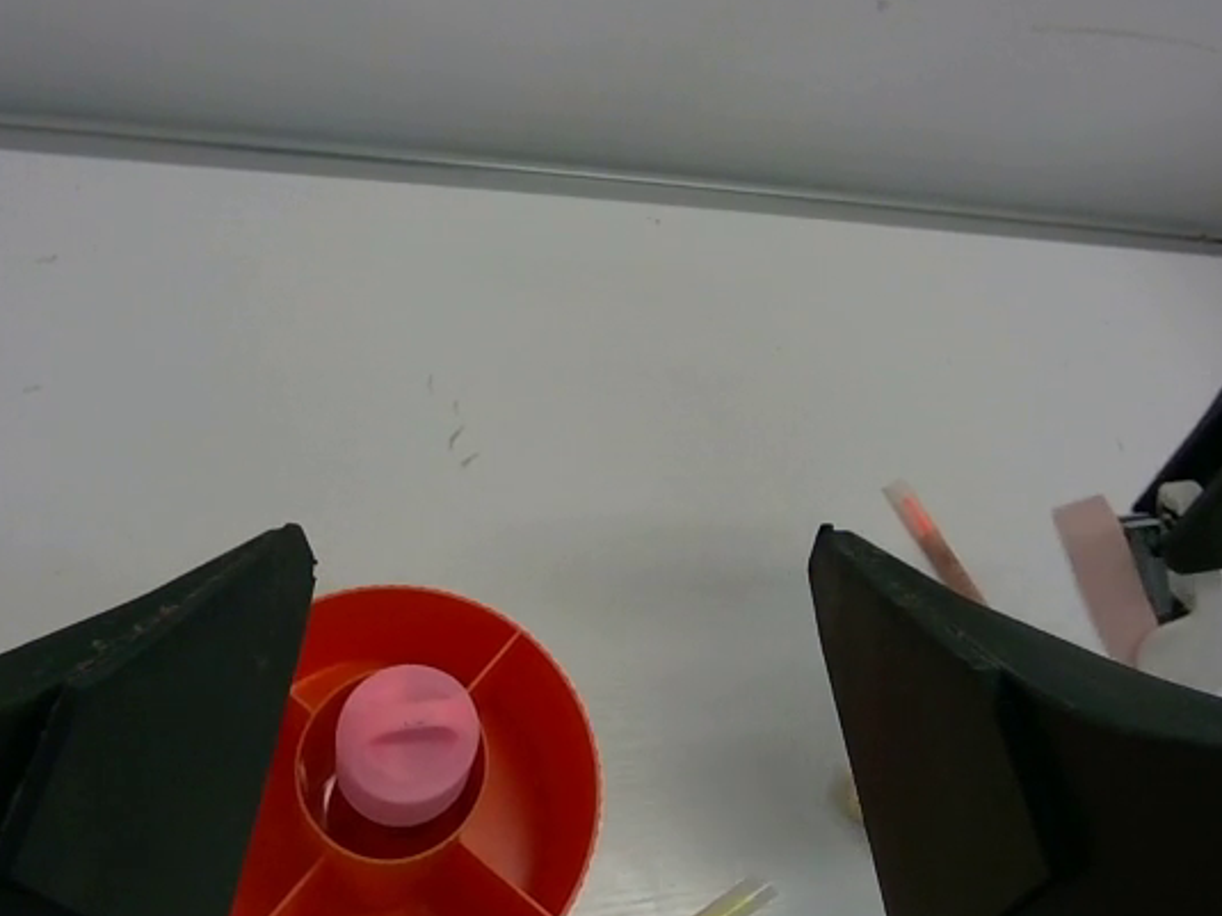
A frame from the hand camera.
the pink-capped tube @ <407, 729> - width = 4.1 cm
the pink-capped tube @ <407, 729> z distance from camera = 25.8 cm
